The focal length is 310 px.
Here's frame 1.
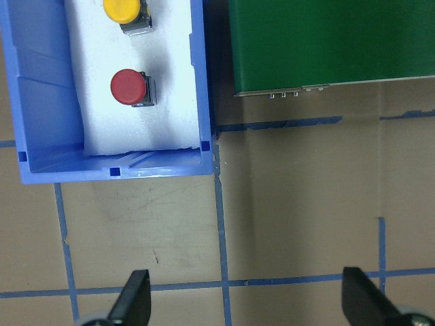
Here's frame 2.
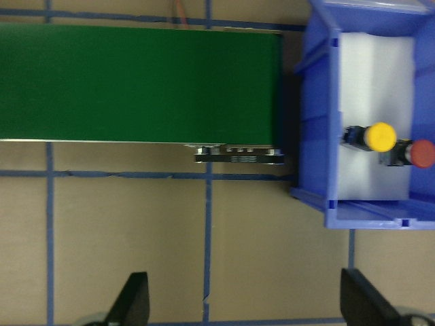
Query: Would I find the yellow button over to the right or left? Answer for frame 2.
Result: right
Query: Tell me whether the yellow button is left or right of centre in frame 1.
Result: left
